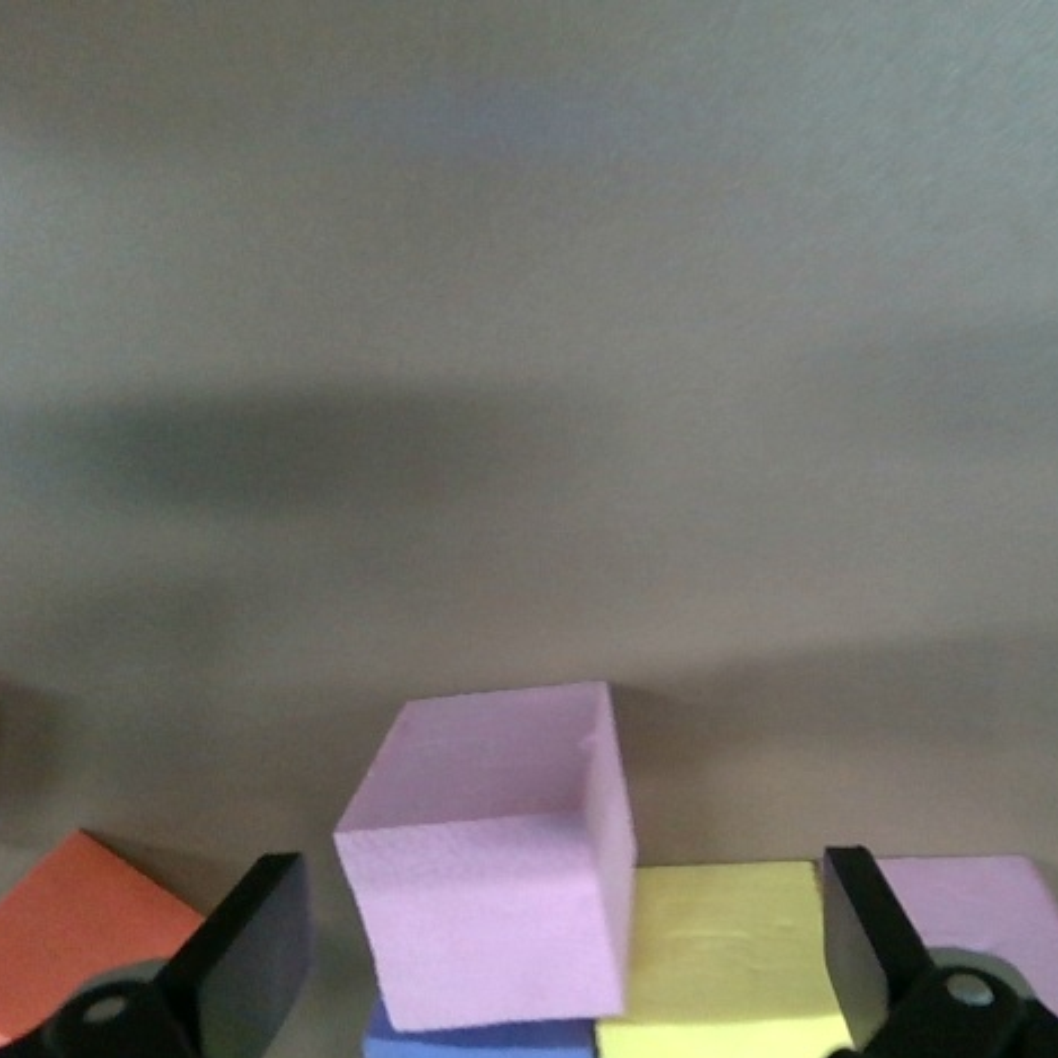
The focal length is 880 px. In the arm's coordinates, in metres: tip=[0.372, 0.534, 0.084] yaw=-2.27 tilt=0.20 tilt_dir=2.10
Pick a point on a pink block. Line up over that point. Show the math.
Pink block: at (490, 867)
Going straight down, the gripper lands at: (608, 656)
Error right in the picture ≈ -0.022 m
Error up in the picture ≈ -0.025 m
Picture right, in the arm's axes = (cos(yaw), sin(yaw)) = (cos(-2.27), sin(-2.27)) = (-0.644, -0.765)
Picture up, in the arm's axes = (-sin(yaw), cos(yaw)) = (0.765, -0.644)
Move = error right * picture right + error up * picture up = -0.022 * (-0.644, -0.765) + (-0.025) * (0.765, -0.644) = (-0.005, 0.033) m
Target = tip + move = (0.372, 0.534) + (-0.005, 0.033) = (0.367, 0.567) m
Distance to move = sqrt((-0.005)^2 + 0.033^2) = 0.033 m
Already lined up (within 0.02 m)? 0.033 >= 0.02, so no
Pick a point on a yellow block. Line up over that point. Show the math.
Yellow block: at (713, 975)
Going straight down, the gripper lands at: (608, 656)
Error right in the picture ≈ 0.031 m
Error up in the picture ≈ -0.072 m
Picture right, in the arm's axes = (cos(yaw), sin(yaw)) = (cos(-2.27), sin(-2.27)) = (-0.644, -0.765)
Picture up, in the arm's axes = (-sin(yaw), cos(yaw)) = (0.765, -0.644)
Move = error right * picture right + error up * picture up = 0.031 * (-0.644, -0.765) + (-0.072) * (0.765, -0.644) = (-0.075, 0.023) m
Target = tip + move = (0.372, 0.534) + (-0.075, 0.023) = (0.297, 0.557) m
Distance to move = sqrt((-0.075)^2 + 0.023^2) = 0.078 m
Already lined up (within 0.02 m)? 0.078 >= 0.02, so no
